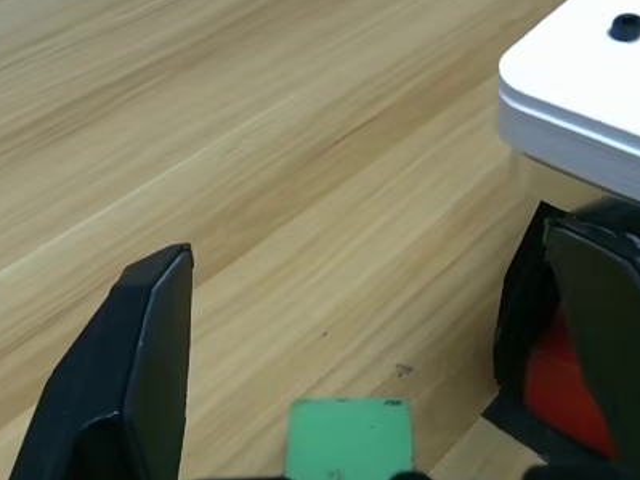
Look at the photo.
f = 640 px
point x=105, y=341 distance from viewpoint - 3.5 in
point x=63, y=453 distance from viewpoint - 2.8 in
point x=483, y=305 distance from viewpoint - 11.1 in
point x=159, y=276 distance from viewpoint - 4.1 in
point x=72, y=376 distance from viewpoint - 3.2 in
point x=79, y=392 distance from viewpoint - 3.1 in
